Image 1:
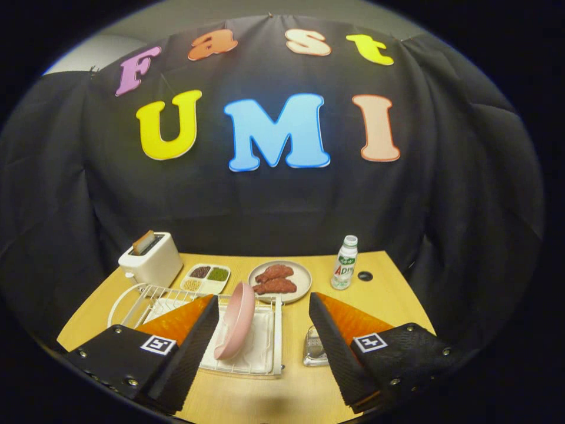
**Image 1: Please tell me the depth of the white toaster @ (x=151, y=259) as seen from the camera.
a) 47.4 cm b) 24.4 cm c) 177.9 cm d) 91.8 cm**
a

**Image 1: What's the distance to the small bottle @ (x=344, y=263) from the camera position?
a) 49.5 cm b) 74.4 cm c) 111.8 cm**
a

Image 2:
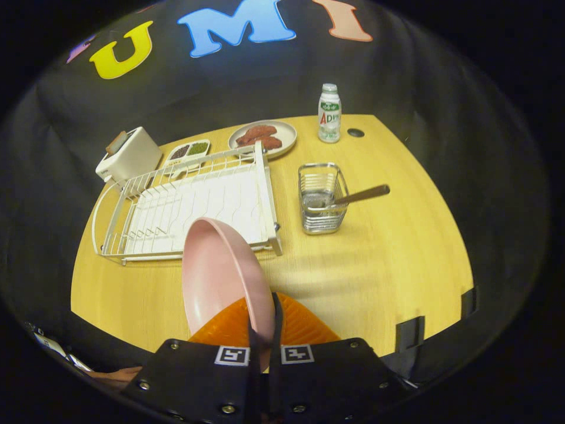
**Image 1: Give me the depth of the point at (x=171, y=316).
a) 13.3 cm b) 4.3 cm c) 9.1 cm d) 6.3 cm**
c

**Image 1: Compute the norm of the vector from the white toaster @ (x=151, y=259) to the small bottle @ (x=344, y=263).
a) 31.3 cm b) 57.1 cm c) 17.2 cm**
b

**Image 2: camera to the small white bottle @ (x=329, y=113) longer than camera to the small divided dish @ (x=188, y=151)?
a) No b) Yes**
a

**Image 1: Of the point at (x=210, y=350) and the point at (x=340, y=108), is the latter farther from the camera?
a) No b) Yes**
b

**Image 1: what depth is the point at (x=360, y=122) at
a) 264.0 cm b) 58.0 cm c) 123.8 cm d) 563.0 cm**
b

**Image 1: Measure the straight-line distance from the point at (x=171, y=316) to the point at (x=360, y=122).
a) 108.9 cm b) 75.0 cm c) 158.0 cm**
b

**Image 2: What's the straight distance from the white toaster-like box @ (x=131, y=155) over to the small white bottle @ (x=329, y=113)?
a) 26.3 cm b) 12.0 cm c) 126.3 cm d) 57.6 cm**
d

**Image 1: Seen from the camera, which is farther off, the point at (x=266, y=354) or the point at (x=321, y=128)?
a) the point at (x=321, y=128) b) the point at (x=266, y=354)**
a

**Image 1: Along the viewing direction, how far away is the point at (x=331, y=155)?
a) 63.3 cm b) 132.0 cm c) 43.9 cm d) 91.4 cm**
a

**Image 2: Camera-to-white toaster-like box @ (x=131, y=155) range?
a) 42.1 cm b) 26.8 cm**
a

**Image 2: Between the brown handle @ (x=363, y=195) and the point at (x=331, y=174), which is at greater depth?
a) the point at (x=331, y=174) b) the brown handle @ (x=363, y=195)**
a

